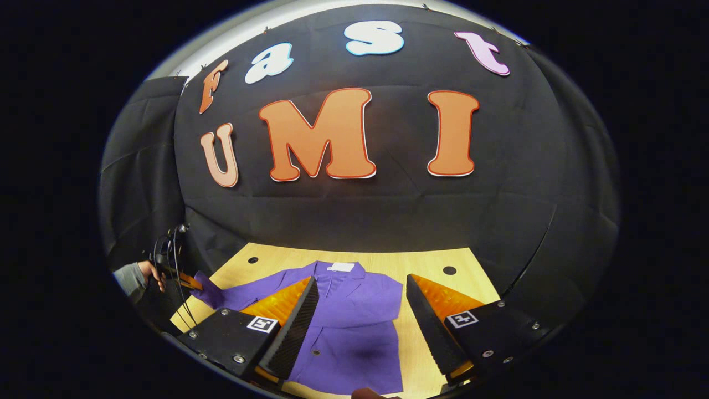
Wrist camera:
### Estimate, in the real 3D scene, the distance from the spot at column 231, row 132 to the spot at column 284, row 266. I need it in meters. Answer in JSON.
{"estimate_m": 0.640}

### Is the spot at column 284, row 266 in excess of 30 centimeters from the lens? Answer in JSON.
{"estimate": true}

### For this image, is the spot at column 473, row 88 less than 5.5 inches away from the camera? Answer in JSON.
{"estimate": false}

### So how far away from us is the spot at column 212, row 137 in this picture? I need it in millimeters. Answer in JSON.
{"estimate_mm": 506}

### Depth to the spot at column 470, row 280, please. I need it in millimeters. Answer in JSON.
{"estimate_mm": 495}

